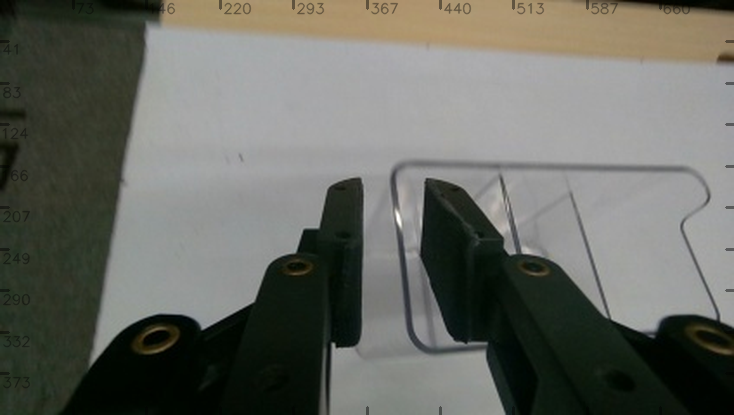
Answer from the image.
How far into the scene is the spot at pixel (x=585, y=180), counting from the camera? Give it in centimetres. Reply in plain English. The depth of the spot at pixel (x=585, y=180) is 26.6 cm.
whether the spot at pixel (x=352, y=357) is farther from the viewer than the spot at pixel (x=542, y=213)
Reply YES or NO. NO
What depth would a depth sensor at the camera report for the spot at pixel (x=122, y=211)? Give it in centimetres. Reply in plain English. The range from the camera to the spot at pixel (x=122, y=211) is 20.1 cm.
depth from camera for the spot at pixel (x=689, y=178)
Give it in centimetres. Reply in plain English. From where the picture was taken, the spot at pixel (x=689, y=178) is about 28.4 cm away.
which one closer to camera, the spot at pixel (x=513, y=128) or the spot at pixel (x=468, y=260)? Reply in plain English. The spot at pixel (x=513, y=128) and the spot at pixel (x=468, y=260) differ in depth, and the closer of them is the spot at pixel (x=468, y=260).
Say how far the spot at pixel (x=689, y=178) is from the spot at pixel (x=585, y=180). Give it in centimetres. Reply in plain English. The spot at pixel (x=689, y=178) and the spot at pixel (x=585, y=180) sit about 9.2 cm from each other.
